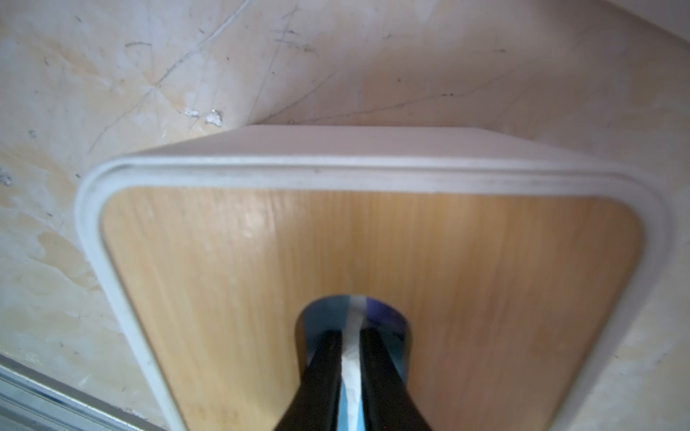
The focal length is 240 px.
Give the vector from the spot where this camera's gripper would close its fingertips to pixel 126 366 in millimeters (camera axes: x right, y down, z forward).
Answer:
(-158, 52, 77)

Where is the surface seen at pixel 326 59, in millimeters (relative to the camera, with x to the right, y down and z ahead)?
(-8, -53, 90)

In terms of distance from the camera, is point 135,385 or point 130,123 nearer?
point 130,123

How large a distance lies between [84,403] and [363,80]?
306 millimetres

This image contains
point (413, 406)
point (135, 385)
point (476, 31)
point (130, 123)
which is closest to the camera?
point (413, 406)

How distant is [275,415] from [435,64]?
0.413 ft

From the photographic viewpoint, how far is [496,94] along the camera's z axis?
0.295 feet

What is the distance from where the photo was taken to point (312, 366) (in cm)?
6.9

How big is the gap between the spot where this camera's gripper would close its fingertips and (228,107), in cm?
10.3

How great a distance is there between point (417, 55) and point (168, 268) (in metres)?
0.100

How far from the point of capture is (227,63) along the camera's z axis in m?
0.093

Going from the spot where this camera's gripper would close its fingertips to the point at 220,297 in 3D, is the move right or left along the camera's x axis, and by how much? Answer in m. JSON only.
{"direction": "left", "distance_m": 0.034}

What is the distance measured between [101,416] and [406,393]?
0.908 feet

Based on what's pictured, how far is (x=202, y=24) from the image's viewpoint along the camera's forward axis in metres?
0.088

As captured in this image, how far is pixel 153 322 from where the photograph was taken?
67 mm

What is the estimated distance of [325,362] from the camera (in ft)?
0.231

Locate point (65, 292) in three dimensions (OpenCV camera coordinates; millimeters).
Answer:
(-172, 46, 147)

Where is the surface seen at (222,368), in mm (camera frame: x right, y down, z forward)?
(-38, 44, 73)

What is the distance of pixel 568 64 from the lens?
0.278ft

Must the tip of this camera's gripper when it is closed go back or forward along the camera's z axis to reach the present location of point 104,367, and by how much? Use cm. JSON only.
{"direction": "forward", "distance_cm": 8.0}

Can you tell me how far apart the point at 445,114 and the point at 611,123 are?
6.2 cm

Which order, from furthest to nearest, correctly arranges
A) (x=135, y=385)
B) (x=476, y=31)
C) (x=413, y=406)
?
(x=135, y=385) → (x=476, y=31) → (x=413, y=406)

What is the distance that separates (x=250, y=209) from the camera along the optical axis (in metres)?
0.054

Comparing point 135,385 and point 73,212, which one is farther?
point 135,385

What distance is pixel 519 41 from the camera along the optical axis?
0.273 feet

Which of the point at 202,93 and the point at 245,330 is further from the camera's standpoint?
the point at 202,93
